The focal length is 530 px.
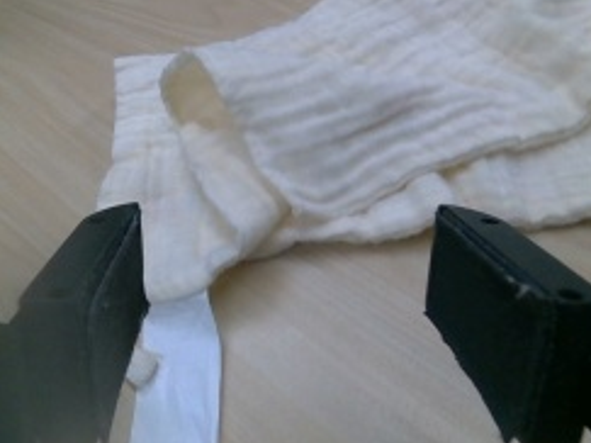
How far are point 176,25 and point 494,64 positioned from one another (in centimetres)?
17.2

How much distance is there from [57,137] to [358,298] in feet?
0.57

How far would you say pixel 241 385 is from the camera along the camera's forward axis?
0.532ft

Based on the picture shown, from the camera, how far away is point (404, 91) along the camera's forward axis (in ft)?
0.71

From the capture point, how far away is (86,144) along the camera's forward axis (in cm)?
24.6

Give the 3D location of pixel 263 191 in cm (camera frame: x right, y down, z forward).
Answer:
(-1.2, -1.1, 19.2)

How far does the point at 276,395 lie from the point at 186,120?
12.2 centimetres

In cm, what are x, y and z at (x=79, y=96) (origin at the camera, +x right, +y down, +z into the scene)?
(-11.7, -6.8, 27.2)

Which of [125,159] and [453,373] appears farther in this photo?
[125,159]

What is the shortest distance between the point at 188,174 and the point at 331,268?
0.07m

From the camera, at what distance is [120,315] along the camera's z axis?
8.3cm

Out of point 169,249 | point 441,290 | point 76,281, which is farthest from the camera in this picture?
point 169,249

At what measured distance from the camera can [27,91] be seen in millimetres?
284

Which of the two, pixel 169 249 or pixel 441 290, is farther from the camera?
pixel 169 249

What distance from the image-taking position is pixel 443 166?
0.20 metres

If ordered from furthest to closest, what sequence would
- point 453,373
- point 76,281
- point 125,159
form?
point 125,159, point 453,373, point 76,281

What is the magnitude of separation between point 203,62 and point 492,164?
116 mm

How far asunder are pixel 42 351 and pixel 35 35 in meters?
0.32

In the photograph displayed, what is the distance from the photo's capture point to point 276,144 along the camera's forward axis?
19.6 centimetres

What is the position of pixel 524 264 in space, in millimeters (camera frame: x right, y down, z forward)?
(33, 6, 82)

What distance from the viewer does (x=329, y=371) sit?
16.1 centimetres

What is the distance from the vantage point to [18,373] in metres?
0.06

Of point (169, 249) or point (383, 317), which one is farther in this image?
point (169, 249)
